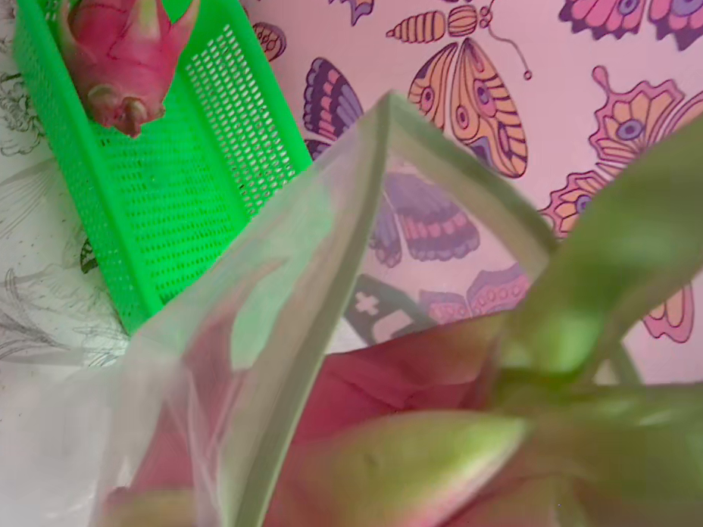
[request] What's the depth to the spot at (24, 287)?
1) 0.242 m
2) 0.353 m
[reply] 2
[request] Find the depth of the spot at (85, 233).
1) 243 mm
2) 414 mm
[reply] 2
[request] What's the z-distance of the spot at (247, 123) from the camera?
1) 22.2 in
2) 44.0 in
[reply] 1
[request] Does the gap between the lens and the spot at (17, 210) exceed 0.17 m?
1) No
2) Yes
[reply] 2
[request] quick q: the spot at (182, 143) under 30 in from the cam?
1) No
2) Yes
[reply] 2
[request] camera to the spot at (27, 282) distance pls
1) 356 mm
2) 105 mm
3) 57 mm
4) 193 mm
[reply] 1
